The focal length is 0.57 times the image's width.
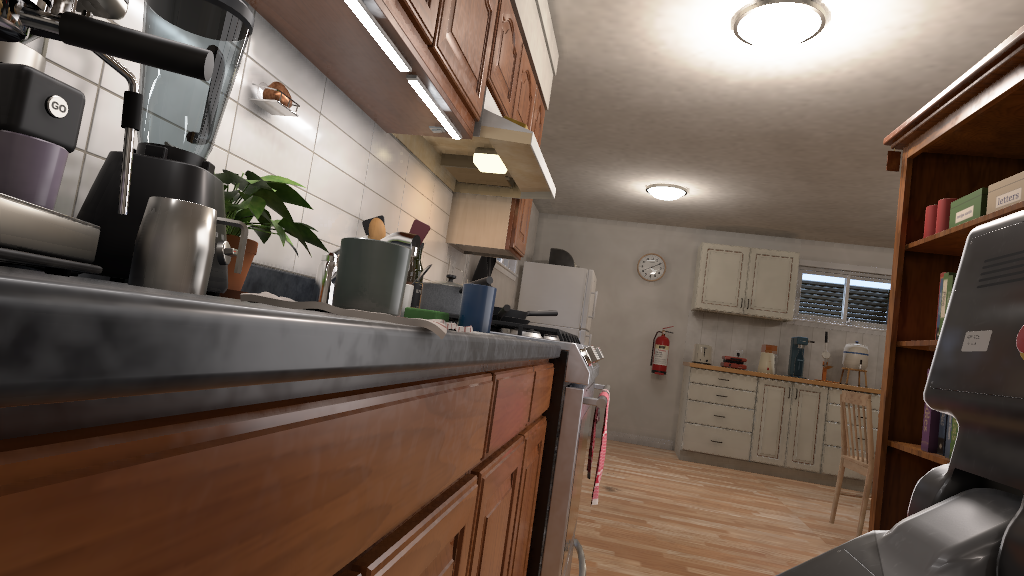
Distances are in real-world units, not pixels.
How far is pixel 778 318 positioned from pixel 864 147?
2530mm

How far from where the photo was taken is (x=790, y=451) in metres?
5.320

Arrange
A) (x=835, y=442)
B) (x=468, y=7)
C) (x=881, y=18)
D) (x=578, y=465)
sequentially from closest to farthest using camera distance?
(x=468, y=7)
(x=578, y=465)
(x=881, y=18)
(x=835, y=442)

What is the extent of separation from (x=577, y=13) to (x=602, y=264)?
403.8cm

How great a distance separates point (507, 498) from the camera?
110.1 cm

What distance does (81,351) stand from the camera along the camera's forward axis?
18.4 cm

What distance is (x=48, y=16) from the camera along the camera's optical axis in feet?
1.397

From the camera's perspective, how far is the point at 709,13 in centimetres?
240.0

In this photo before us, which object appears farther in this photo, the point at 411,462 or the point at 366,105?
the point at 366,105

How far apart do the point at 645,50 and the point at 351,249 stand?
8.196 feet

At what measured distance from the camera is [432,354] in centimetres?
52.7

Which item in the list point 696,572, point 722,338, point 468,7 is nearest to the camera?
point 468,7

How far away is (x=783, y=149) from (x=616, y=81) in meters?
1.325

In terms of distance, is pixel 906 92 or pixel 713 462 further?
pixel 713 462

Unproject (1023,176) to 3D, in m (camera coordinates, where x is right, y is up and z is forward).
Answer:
(1.260, 0.275, 1.462)

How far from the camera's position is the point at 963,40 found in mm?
2337

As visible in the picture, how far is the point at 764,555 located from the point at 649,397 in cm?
316.1

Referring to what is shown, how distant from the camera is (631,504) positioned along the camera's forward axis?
12.016ft

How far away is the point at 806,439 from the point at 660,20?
167.38 inches

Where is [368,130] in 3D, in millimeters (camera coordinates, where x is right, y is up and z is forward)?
(-415, 455, 1716)

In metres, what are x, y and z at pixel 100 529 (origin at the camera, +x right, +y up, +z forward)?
(-0.145, -0.085, 0.209)

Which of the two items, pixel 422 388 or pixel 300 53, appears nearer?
pixel 422 388

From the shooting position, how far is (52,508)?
0.190m
